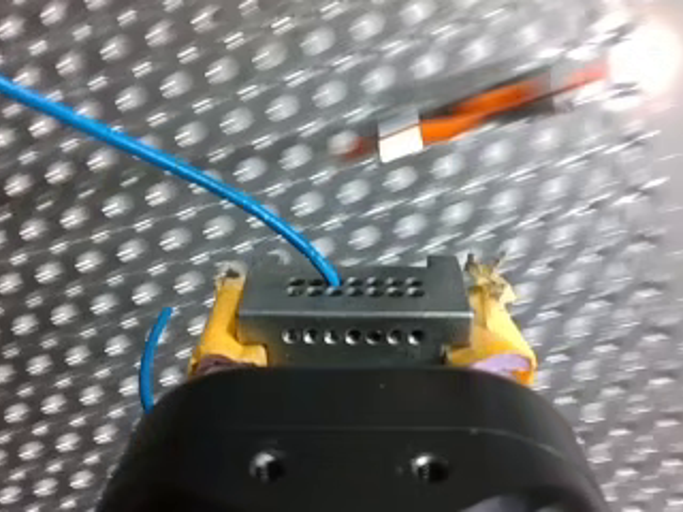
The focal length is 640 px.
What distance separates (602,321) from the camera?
0.27 m

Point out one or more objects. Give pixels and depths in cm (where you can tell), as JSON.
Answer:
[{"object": "blue cable", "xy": [118, 139]}, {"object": "connector", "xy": [351, 306], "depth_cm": 12.6}]

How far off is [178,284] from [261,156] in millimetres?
69

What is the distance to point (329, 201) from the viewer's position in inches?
10.57

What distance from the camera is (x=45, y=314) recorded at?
0.29 m

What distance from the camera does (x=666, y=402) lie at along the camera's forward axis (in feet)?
0.90

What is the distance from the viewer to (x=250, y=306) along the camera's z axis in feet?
0.42

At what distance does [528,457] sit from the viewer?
76 mm

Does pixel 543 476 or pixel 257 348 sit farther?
pixel 257 348

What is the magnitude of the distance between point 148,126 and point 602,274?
7.81 inches

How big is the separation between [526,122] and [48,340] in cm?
23.2

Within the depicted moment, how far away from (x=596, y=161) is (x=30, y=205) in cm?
23.9

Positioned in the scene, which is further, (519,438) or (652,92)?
(652,92)

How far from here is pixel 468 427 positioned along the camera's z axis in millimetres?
79

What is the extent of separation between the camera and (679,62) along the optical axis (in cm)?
24.0

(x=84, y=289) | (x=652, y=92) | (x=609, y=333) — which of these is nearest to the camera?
(x=652, y=92)

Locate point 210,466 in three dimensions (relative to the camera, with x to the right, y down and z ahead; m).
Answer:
(-0.015, 0.024, 0.075)

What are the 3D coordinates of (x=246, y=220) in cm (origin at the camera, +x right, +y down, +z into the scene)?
(-4.1, -1.5, 27.4)
